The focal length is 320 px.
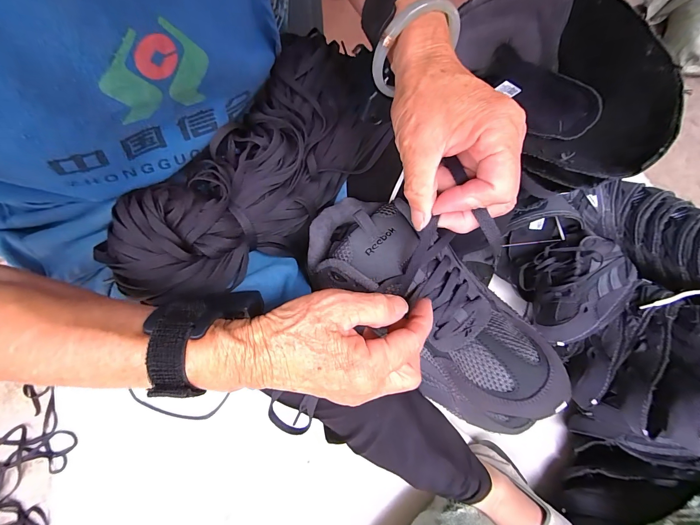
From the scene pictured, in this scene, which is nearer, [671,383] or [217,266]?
[217,266]

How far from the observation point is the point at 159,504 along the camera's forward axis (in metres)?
0.540

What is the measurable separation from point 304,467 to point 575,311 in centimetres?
53.8

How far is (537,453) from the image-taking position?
0.606 m

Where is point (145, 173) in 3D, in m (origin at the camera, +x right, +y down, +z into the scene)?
(-0.158, -0.068, 0.243)

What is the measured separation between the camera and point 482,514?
1.534ft

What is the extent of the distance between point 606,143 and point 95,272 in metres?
0.462

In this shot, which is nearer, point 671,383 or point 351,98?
point 351,98

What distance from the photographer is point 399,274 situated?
0.258 m

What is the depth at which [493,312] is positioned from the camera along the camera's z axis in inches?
10.16

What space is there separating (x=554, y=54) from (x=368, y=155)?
0.744 feet

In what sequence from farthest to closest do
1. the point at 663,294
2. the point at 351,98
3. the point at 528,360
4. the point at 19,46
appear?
the point at 663,294, the point at 351,98, the point at 528,360, the point at 19,46

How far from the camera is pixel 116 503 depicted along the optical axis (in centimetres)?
53.8

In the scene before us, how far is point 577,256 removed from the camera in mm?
549

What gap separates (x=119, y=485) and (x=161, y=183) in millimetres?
590

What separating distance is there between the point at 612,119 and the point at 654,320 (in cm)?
36.3

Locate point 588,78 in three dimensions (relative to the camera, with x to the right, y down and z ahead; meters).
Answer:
(0.224, -0.173, 0.296)

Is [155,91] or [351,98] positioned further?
[351,98]

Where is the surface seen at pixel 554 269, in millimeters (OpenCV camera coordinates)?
(374, 13, 576)

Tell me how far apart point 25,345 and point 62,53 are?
14.7 cm

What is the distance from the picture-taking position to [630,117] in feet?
0.865

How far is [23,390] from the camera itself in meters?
0.589

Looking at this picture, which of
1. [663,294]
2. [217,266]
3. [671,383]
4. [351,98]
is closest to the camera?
[217,266]
